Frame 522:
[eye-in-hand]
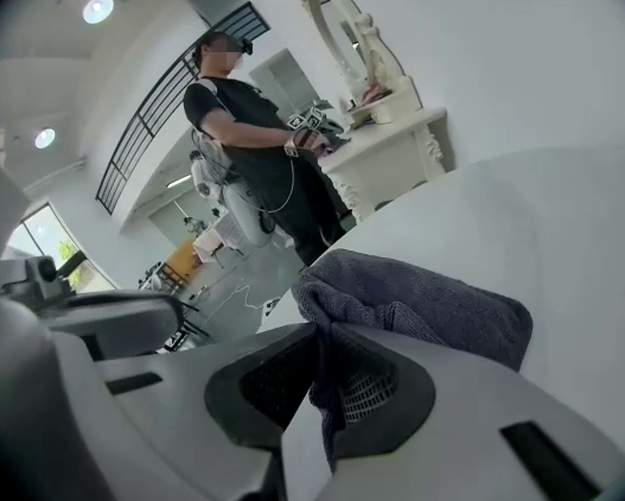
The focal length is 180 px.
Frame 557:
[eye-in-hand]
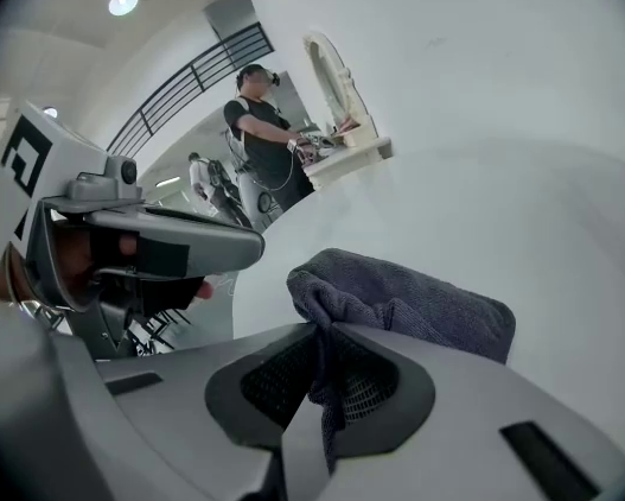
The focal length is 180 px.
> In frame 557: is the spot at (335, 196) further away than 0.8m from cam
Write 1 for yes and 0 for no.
0
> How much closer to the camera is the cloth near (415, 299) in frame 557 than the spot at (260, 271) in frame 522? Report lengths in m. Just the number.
2.04
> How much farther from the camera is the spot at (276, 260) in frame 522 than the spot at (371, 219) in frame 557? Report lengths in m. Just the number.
1.86
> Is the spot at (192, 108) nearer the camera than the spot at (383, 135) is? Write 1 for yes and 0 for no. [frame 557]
0
